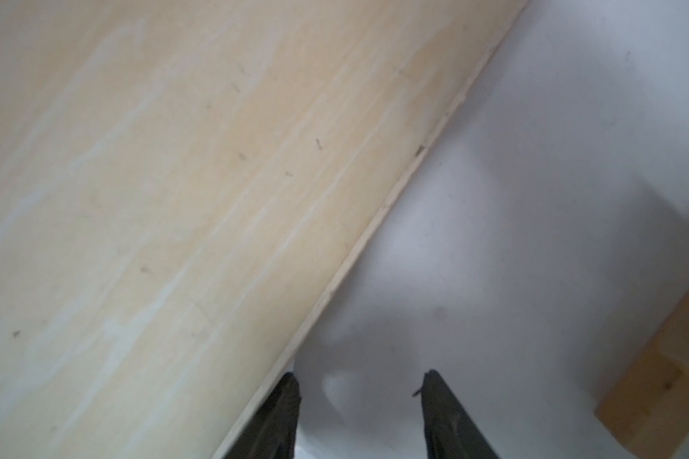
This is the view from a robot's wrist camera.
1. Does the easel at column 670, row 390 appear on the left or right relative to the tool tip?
Right.
